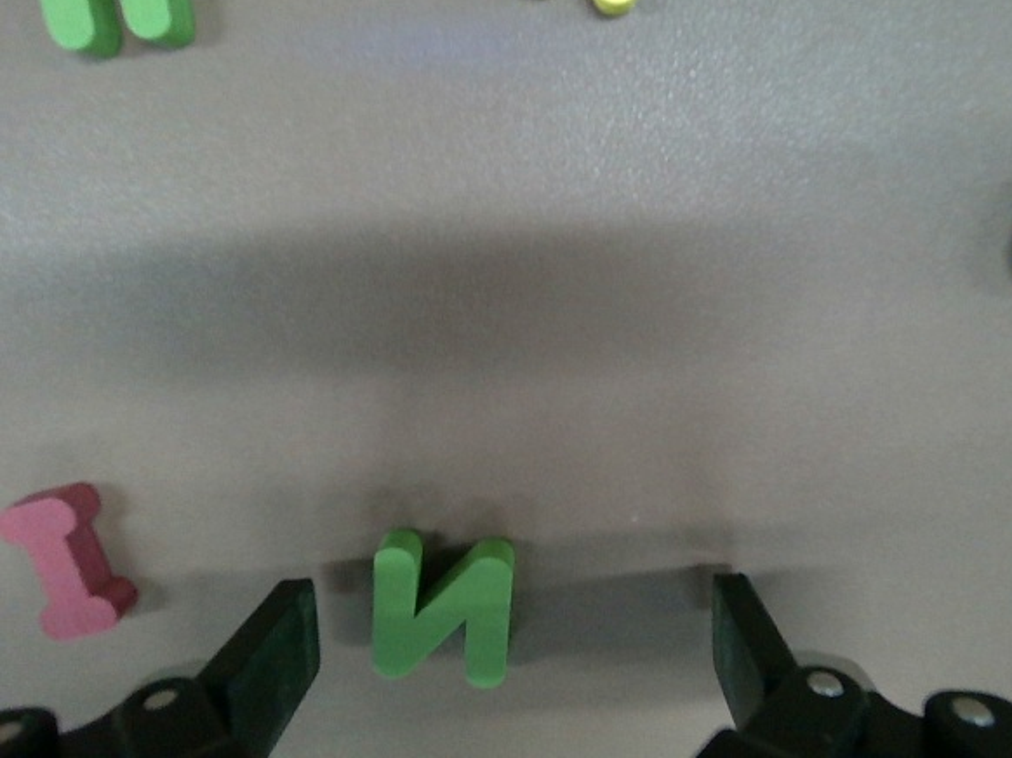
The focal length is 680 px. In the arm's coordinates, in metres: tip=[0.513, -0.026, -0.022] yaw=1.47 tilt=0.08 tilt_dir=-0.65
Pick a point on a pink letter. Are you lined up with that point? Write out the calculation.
Pink letter: at (47, 524)
Going straight down, the gripper lands at: (515, 588)
Offset right in the image ≈ -0.096 m
Offset up in the image ≈ 0.026 m
Image right, in the arm's axes = (cos(yaw), sin(yaw)) = (cos(1.47), sin(1.47)) = (0.101, 0.995)
Image up, in the arm's axes = (-sin(yaw), cos(yaw)) = (-0.995, 0.101)
Move = offset right · image right + offset up · image up = -0.096 · (0.101, 0.995) + 0.026 · (-0.995, 0.101) = (-0.036, -0.093) m
New position = tip + move = (0.513, -0.026) + (-0.036, -0.093) = (0.477, -0.119) m
Distance to move = √((-0.036)² + (-0.093)²) = 0.100 m
Lined up (within 0.02 m)? 0.100 ≥ 0.02, so no
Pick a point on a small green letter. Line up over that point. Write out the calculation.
Small green letter: at (473, 593)
Going straight down, the gripper lands at: (515, 588)
Offset right in the image ≈ -0.006 m
Offset up in the image ≈ 0.011 m
Image right, in the arm's axes = (cos(yaw), sin(yaw)) = (cos(1.47), sin(1.47)) = (0.101, 0.995)
Image up, in the arm's axes = (-sin(yaw), cos(yaw)) = (-0.995, 0.101)
Move = offset right · image right + offset up · image up = -0.006 · (0.101, 0.995) + 0.011 · (-0.995, 0.101) = (-0.012, -0.005) m
New position = tip + move = (0.513, -0.026) + (-0.012, -0.005) = (0.501, -0.031) m
Distance to move = √((-0.012)² + (-0.005)²) = 0.013 m
Already lined up (within 0.02 m)? 0.013 < 0.02, so yes
